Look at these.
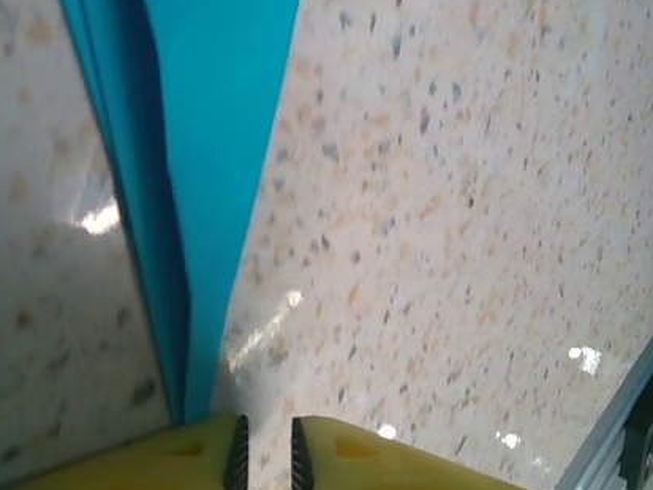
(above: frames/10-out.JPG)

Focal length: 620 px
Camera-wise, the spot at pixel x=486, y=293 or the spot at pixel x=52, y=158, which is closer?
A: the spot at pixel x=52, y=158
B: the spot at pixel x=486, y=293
A
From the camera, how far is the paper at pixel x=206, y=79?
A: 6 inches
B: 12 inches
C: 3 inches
C
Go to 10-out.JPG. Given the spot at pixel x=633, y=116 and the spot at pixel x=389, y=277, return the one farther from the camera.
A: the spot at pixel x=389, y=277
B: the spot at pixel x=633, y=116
B
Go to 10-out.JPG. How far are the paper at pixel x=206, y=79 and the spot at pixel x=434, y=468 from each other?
2 inches
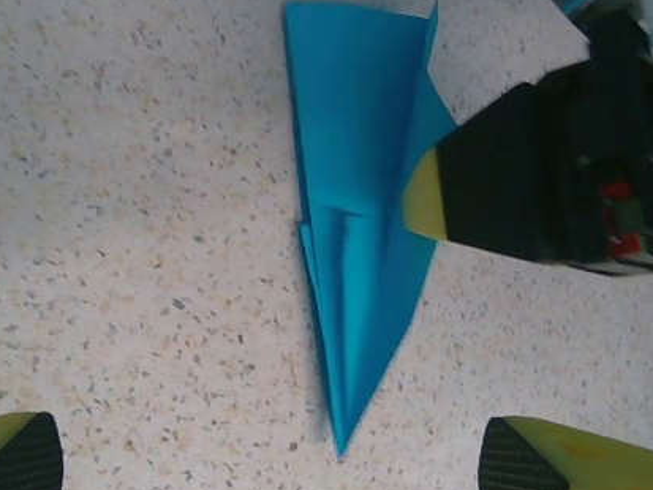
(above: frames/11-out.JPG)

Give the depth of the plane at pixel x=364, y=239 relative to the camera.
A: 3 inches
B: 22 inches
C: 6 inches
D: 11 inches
D
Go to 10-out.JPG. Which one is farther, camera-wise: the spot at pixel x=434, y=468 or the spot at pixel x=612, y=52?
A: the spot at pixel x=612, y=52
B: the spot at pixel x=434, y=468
A
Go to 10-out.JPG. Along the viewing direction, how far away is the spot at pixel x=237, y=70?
3 inches
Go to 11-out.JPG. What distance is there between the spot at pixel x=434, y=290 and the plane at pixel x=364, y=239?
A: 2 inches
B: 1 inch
A
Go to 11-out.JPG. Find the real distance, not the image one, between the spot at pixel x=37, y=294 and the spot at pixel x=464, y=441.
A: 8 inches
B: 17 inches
A
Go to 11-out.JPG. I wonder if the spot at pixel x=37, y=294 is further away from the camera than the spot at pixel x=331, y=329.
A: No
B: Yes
A
